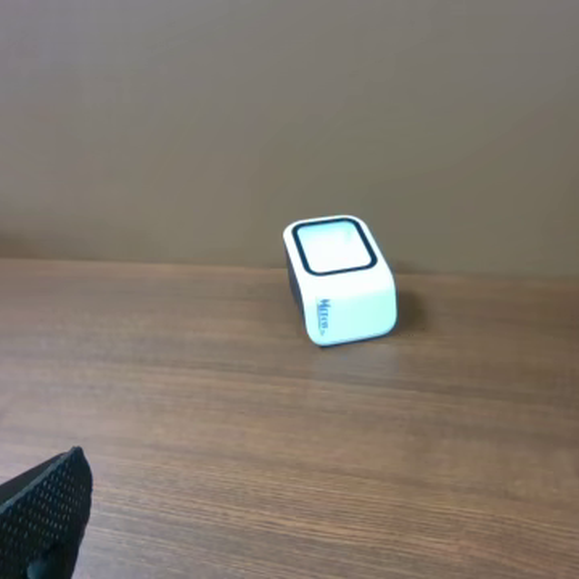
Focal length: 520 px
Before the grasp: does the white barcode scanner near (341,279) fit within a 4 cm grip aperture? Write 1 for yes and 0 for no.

0

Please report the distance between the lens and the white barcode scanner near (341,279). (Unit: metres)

0.483 m.

